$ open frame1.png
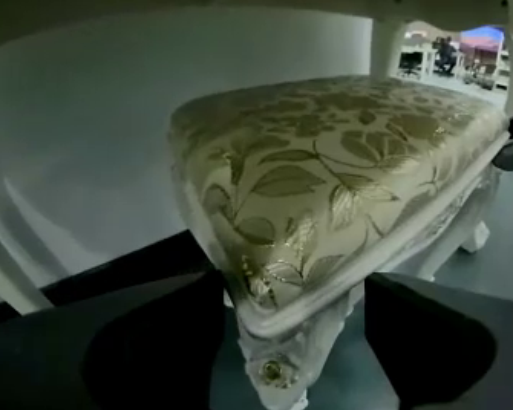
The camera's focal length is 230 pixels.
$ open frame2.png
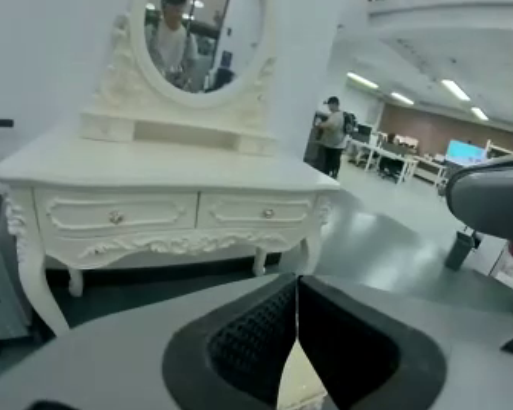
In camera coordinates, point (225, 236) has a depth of 70 cm.
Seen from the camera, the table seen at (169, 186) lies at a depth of 55 cm.
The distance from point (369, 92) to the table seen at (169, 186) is 546 cm.
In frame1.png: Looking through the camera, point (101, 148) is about 35 cm away.
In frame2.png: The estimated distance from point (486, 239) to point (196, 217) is 255 cm.
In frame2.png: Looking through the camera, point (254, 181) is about 66 cm away.
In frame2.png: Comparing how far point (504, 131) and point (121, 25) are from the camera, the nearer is point (121, 25).
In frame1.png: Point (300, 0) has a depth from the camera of 27 cm.
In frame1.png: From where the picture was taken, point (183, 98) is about 38 cm away.
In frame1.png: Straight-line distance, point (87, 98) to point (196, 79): 18 cm.
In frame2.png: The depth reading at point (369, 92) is 450 cm.
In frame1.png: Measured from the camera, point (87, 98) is 30 cm away.
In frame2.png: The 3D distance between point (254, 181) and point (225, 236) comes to 19 cm.
